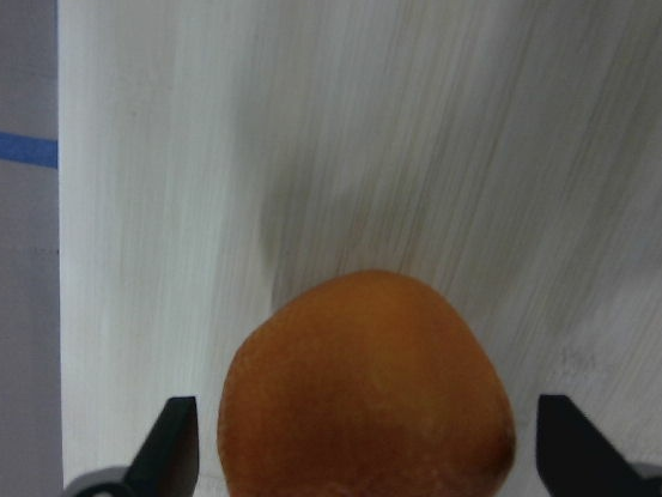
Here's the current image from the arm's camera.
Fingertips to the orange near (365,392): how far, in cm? About 4.2 centimeters
